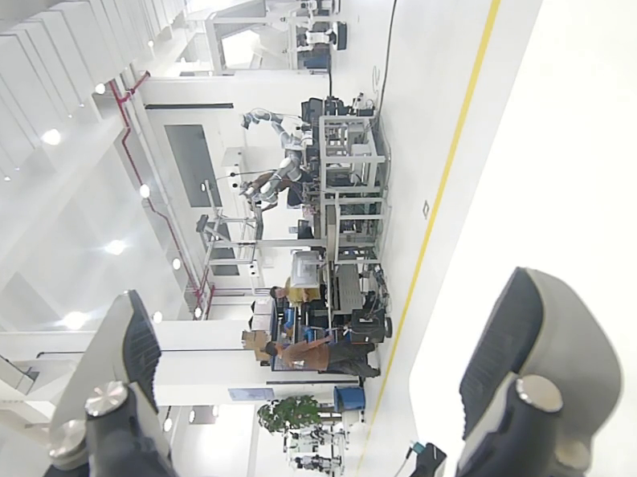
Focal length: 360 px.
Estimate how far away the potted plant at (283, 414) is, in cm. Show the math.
Real size: about 109.4 cm
Edges: (259, 420), (320, 407)
Size in the image = sqrt((320 - 259)^2 + (420 - 407)^2) = 62 px
Distance from the camera = focal length * real size / size in the image = 360 * 109.4 / 62 = 635.2 cm
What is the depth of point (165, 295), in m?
7.751
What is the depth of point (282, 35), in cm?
641.8
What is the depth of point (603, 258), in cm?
32.4
